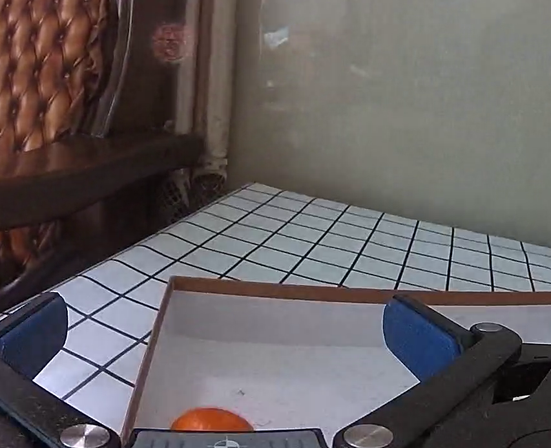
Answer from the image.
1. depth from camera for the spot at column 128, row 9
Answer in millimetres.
531
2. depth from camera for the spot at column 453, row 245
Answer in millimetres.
542
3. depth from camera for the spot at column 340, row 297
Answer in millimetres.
316
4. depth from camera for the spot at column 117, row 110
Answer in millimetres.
552
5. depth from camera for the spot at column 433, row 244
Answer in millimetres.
541
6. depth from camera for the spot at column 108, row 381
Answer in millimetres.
267
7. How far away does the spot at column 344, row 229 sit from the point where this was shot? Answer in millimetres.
554
